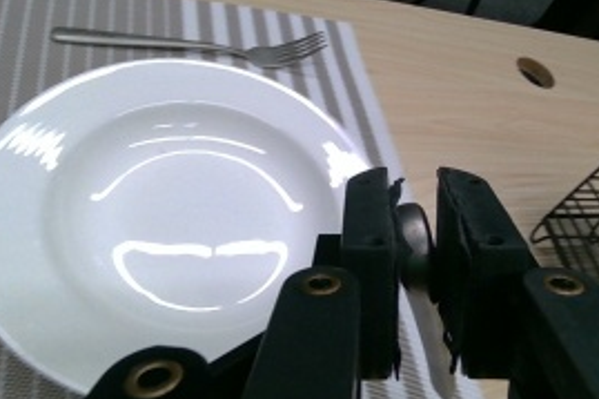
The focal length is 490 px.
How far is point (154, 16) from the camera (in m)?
0.370
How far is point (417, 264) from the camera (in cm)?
9.6
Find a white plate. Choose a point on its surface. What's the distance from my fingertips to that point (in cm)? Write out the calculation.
Where the fingertips would meet: at (415, 219), depth ≈ 11.4 cm
White plate: at (152, 197), depth ≈ 27.8 cm
Ahead = object depth − fingertip depth = 27.8 − 11.4 = 16.4 cm
Right of the fingertips ≈ -13.8 cm
Down from the fingertips ≈ -0.2 cm
Straight-line distance = √(ahead² + right² + down²) = √(16.4² + (-13.8)² + (-0.2)²) = 21.4 cm
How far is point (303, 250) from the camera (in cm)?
28.7
